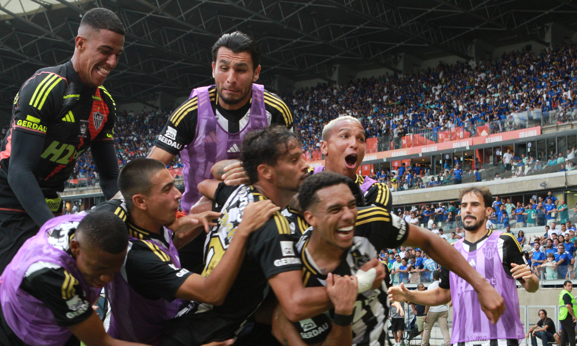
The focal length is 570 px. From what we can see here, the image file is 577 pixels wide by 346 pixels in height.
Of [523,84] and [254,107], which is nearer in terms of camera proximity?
[254,107]

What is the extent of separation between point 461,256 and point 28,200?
2.98 meters

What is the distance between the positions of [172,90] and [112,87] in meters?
5.62

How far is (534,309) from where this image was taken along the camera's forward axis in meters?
14.6

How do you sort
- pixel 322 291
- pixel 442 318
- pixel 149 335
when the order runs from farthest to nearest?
pixel 442 318, pixel 149 335, pixel 322 291

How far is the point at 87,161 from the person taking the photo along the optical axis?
164 feet

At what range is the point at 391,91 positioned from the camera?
42.9 meters

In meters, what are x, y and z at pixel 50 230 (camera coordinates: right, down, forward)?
(-1.52, 0.37, 3.62)

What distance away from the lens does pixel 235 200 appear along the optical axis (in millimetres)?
3840

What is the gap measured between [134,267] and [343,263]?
134 centimetres

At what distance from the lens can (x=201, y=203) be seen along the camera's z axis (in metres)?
4.61

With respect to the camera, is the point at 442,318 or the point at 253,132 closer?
the point at 253,132

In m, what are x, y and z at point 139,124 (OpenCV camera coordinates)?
(-14.27, -4.63, 54.47)

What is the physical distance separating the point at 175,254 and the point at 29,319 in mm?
1043

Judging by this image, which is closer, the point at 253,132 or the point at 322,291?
the point at 322,291

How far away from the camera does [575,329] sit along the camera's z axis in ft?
45.3

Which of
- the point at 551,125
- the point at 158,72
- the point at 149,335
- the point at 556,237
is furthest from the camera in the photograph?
the point at 158,72

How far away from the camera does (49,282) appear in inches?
132

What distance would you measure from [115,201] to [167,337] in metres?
0.99

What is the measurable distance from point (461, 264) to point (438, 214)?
24.3m

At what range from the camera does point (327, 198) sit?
346 cm

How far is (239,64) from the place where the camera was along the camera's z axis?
4.67 meters

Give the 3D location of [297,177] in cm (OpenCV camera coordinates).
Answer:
(6, 3, 386)
